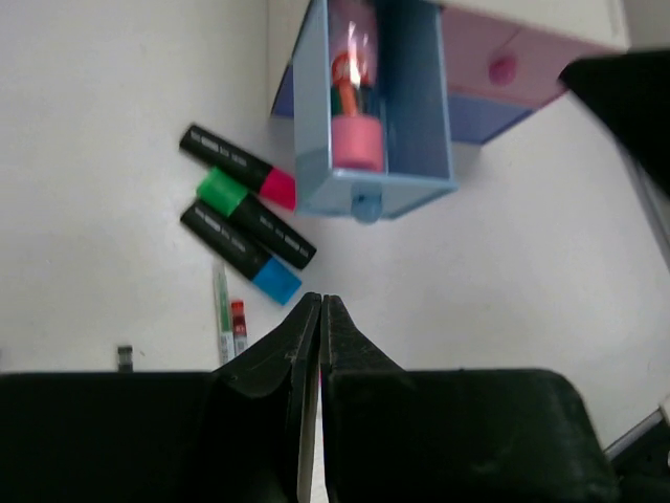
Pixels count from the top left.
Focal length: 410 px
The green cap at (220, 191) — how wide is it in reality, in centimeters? A gripper closing on the green cap at (220, 191) needs an opening of about 3.2 centimetres.
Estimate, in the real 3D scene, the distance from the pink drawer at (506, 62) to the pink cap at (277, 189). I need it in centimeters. The estimated distance from the pink cap at (277, 189) to the pink drawer at (506, 62) is 19.4 centimetres.
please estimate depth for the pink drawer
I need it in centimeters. The pink drawer lies at roughly 29.2 centimetres from the camera.
